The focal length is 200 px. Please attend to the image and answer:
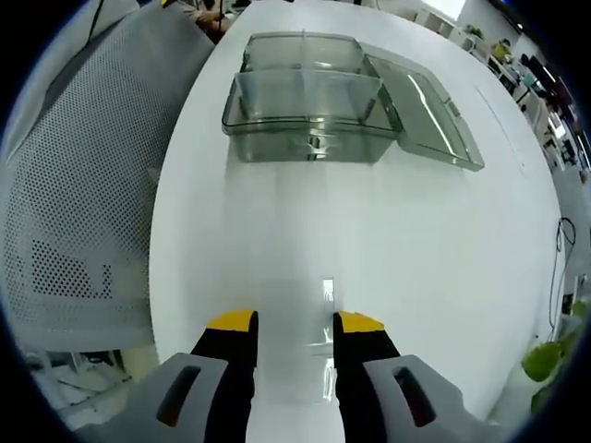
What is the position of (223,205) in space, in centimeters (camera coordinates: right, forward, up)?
(-5.4, 13.7, 1.5)

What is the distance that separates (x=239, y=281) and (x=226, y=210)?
0.170 ft

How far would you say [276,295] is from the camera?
0.406 feet

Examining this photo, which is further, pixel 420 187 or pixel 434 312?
pixel 420 187

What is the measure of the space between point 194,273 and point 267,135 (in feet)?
0.35

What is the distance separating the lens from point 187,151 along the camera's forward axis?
148mm

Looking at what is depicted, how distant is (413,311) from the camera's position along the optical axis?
4.74 inches

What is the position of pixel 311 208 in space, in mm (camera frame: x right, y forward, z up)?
(11, 138, 12)

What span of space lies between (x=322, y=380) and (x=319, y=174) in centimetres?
15.6

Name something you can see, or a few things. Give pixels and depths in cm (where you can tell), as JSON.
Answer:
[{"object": "mesh chair", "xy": [84, 185]}, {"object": "box", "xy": [304, 149], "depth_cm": 12.6}]

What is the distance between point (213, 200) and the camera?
0.14 meters

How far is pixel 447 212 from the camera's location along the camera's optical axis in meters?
0.14

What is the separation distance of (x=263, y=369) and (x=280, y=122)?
6.41 inches

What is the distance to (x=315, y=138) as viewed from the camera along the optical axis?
11.3 centimetres

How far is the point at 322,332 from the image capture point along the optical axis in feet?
0.39

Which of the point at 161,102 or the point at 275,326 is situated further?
the point at 161,102

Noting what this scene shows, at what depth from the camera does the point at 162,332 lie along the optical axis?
0.11 metres

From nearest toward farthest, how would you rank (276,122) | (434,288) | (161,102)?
(276,122), (434,288), (161,102)
